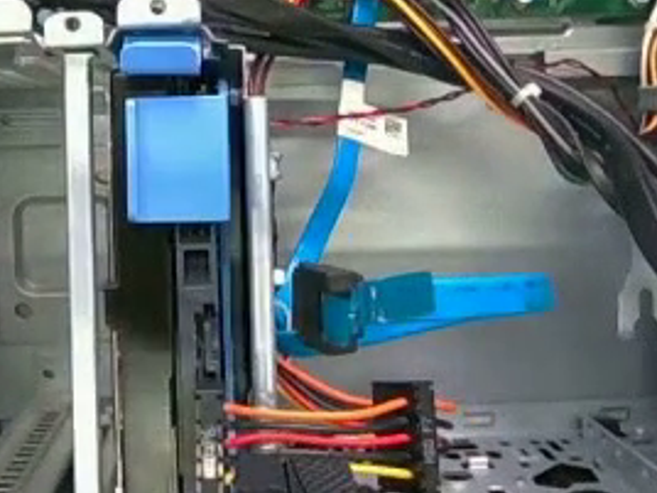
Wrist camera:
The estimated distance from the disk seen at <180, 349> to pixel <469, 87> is 14 cm.
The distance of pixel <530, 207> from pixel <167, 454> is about 20 cm.
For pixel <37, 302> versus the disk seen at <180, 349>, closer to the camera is the disk seen at <180, 349>.
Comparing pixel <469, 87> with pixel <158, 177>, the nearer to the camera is pixel <158, 177>.
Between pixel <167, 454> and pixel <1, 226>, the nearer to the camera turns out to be pixel <167, 454>.
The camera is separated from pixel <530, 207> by 37 cm.
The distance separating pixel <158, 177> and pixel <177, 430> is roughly 5 cm.
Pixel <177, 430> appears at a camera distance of 21 cm.
